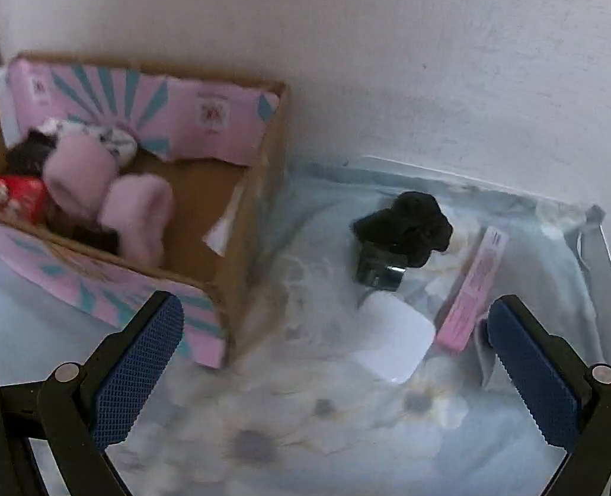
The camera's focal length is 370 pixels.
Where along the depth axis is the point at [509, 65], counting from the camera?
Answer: Roughly 22.4 cm.
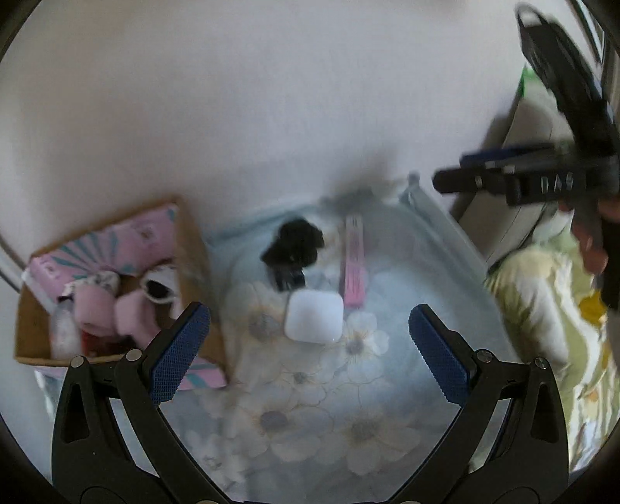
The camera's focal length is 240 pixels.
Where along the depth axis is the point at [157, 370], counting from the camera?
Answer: Roughly 6.2 cm.
